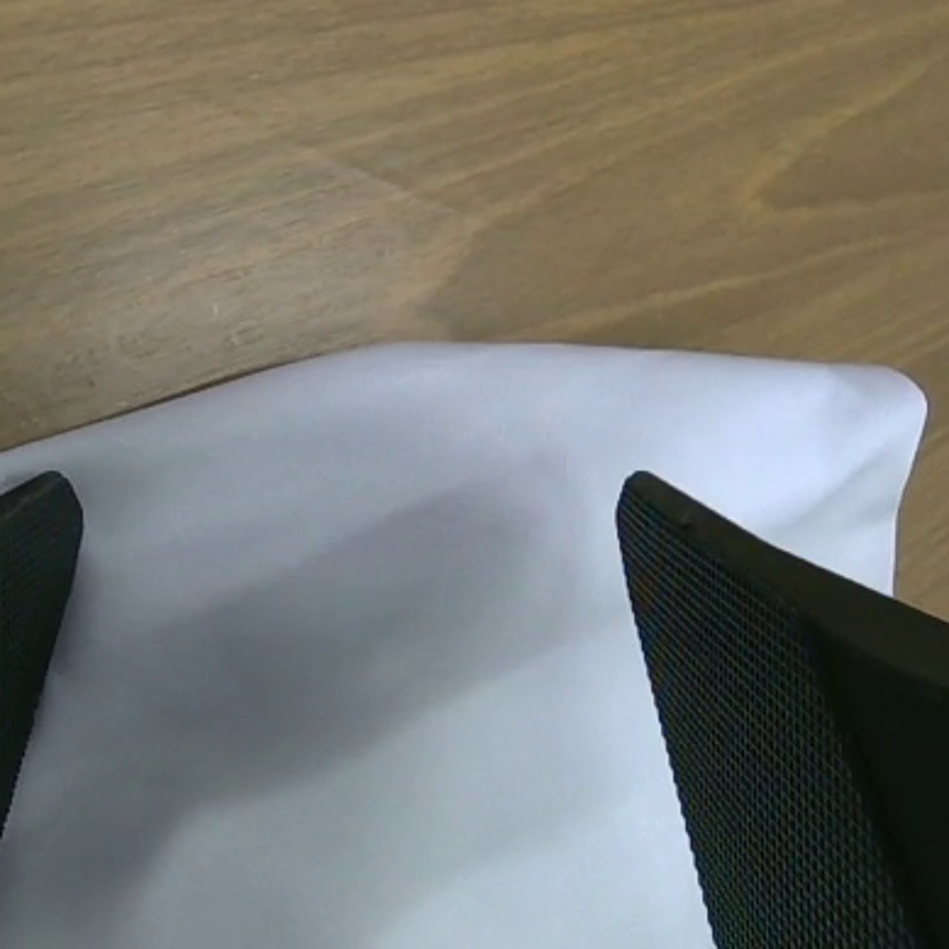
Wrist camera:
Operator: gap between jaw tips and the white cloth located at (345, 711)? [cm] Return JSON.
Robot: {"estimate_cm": 3.9}
